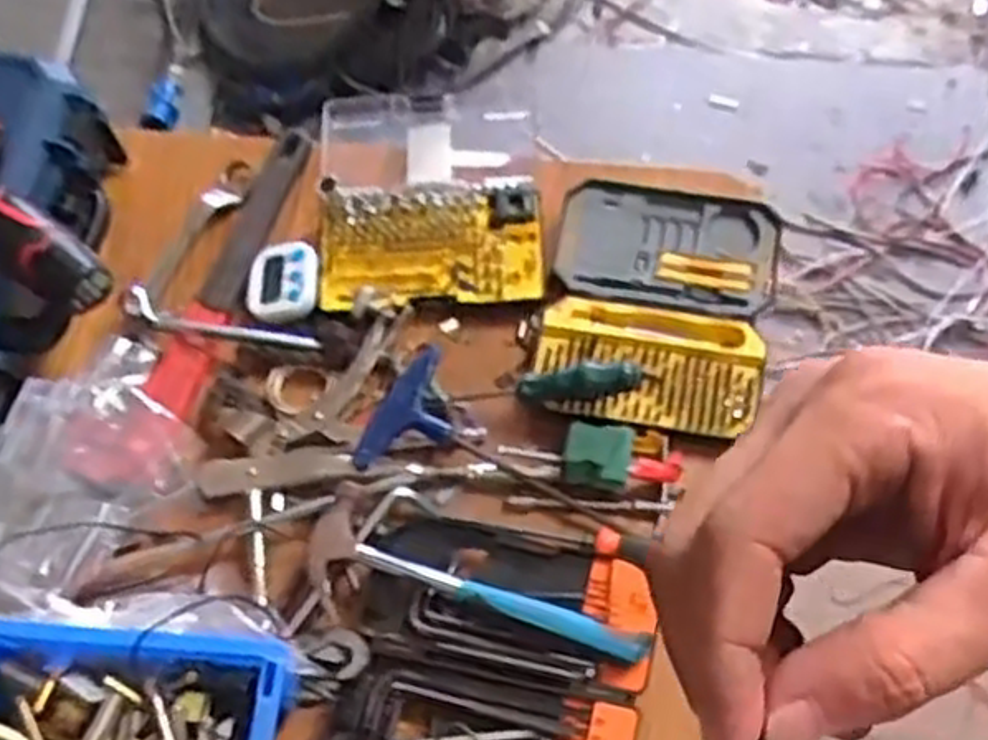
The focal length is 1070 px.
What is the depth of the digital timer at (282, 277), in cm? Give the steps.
Edge pixels: (282, 242), (282, 325)
Actual size ≈ 6.9 cm
Apparent size = 325 - 242 = 83 px
Depth = focal length × actual size / apparent size = 1070 × 6.9 / 83 = 89.0 cm
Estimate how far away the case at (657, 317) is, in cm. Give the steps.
Edge pixels: (682, 191), (639, 428)
Actual size ≈ 19.8 cm
Apparent size = √((682 - 639)² + (428 - 191)²) = 241 px
Depth = focal length × actual size / apparent size = 1070 × 19.8 / 241 = 87.9 cm
